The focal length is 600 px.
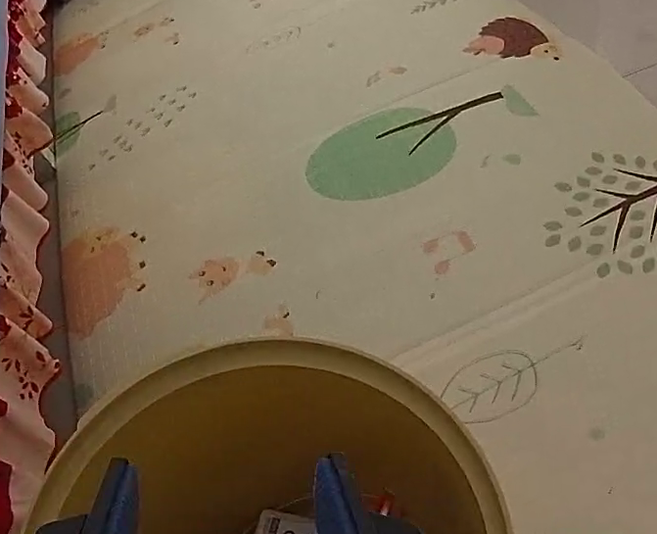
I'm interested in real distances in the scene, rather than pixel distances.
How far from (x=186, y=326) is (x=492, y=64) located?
1.991ft

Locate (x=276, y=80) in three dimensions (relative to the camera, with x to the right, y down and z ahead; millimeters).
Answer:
(-79, -313, 976)

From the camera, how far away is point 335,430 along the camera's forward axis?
40.8 cm

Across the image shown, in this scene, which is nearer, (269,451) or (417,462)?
(417,462)

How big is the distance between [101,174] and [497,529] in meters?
0.862

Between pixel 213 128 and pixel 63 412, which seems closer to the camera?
pixel 63 412

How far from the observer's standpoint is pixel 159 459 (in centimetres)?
38.8

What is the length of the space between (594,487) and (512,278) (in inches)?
9.70

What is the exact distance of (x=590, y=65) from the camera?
0.838m

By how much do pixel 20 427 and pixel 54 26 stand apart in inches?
51.66

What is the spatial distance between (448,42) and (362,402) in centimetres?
76.1

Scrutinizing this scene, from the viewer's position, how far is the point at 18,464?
480 millimetres

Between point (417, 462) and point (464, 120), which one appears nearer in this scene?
point (417, 462)

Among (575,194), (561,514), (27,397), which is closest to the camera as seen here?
(561,514)

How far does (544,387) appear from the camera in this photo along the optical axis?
0.573m

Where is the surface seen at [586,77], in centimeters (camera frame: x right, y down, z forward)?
(39.7, -28.7, 82.3)

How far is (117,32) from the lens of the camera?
50.01 inches

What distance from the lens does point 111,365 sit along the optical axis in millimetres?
704

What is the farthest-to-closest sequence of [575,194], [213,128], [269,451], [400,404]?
[213,128] > [575,194] > [269,451] > [400,404]

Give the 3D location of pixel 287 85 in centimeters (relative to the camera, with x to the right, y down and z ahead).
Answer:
(-6.0, -29.9, 96.2)

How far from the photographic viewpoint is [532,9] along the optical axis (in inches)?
38.03

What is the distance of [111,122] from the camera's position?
3.363 feet

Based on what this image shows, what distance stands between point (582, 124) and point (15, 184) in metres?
0.770
